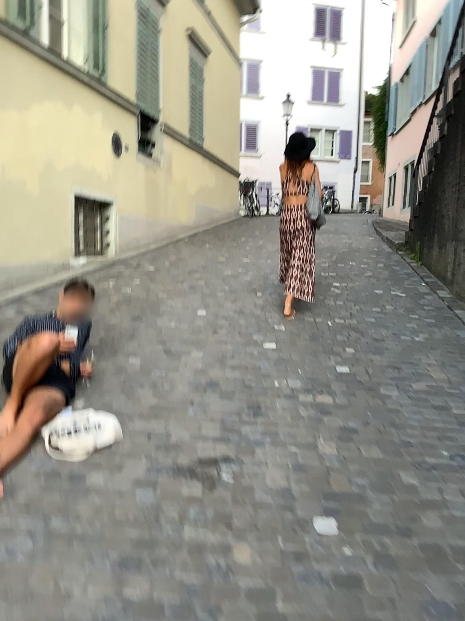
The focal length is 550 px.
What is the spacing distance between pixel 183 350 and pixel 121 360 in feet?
1.52

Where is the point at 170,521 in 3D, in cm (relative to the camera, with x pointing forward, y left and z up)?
(213, 24, -81)

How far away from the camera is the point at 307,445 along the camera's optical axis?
2.76 meters

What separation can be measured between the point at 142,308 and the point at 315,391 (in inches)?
76.5

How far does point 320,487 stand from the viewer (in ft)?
7.90

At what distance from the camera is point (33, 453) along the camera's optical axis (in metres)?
2.61

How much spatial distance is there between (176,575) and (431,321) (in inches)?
150

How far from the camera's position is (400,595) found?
5.95 feet

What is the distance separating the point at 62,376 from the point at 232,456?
0.97 metres

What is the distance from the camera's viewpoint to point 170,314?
15.6 ft

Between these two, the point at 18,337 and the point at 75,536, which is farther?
the point at 18,337

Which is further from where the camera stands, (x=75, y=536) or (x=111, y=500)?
(x=111, y=500)

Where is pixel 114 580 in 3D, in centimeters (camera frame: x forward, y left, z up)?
(182, 39, -89)

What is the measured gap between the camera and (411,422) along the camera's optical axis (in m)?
3.09

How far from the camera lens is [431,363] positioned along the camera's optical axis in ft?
13.2

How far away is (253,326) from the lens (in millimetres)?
4630

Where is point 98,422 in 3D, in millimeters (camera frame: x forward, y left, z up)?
(2771, 674, -563)

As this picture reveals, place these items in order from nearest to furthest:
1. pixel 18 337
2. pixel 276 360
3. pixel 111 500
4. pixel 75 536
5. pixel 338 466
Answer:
pixel 75 536 < pixel 111 500 < pixel 338 466 < pixel 18 337 < pixel 276 360

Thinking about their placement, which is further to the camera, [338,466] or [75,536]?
[338,466]

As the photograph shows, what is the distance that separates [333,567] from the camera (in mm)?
1926

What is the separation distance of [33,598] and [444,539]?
149 cm

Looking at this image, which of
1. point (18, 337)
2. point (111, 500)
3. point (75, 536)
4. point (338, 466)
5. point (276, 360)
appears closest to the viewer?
point (75, 536)

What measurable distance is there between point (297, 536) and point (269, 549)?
137mm
